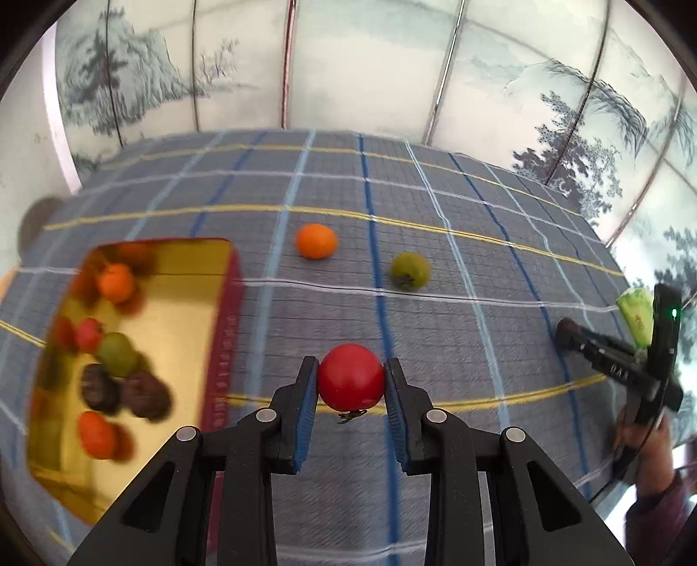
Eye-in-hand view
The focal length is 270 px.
### Is the breadth of the red tomato-like fruit near (351, 379) smaller than 0.04 metres?
yes

### Report the depth value at the red tomato-like fruit near (351, 379). Give it in meters. Answer in a sentence.
The camera is 0.102 metres from the red tomato-like fruit near (351, 379).

### How wide does the hand have to open to take the green fruit near (411, 270) in meters? Tell me briefly.
About 0.040 metres, judging by the image.

### For this image, determine the depth of the loose orange fruit near (317, 240). Give it in meters. Tell me briefly.
Close to 0.246 metres.

### need distance the red tomato-like fruit near (351, 379) to the gold-lined tin near (183, 305)
Give it in meters. Answer in a sentence.
It's about 0.187 metres.

### Width of the loose orange fruit near (317, 240) please. Give it in meters. Tell me briefly.
About 0.043 metres.

### At what distance from the camera does the green fruit near (411, 270) appear in meters? Tell me briefly.
About 0.236 metres.

